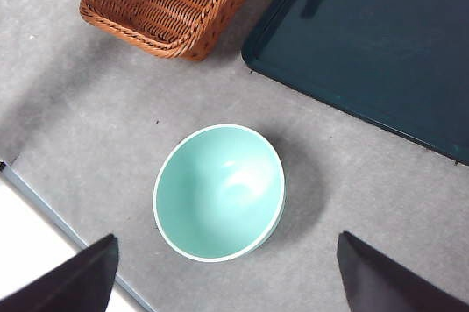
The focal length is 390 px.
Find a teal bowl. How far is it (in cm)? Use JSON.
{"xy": [219, 185], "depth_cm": 38.7}
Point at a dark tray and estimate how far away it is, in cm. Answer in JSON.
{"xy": [393, 43], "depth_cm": 37.7}
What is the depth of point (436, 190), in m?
0.320
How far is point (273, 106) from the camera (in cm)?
40.5
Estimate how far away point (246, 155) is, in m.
0.371
